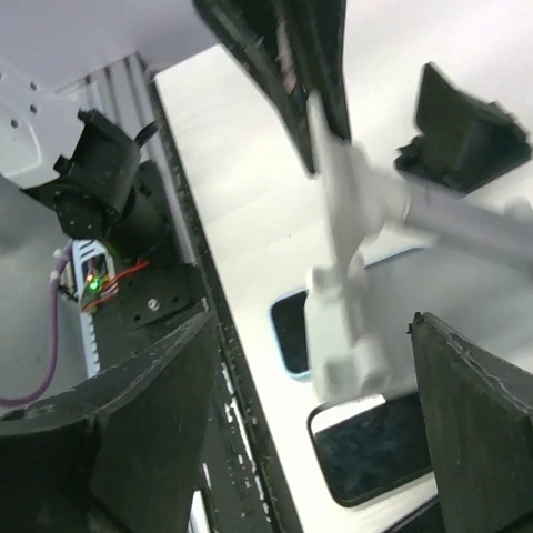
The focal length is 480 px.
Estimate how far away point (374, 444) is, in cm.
35.2
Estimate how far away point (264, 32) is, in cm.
14.4
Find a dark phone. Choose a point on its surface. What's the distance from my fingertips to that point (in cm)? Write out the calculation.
Where the fingertips would meet: at (314, 322), depth ≈ 15.0 cm
Dark phone: at (372, 452), depth ≈ 35.0 cm
Forward = object depth - fingertip depth = 35.0 - 15.0 = 20.0 cm
Right of the fingertips ≈ 4.0 cm
Down from the fingertips ≈ 11.8 cm
Straight-line distance = √(forward² + right² + down²) = √(20.0² + 4.0² + 11.8²) = 23.6 cm
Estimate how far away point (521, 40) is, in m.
0.506
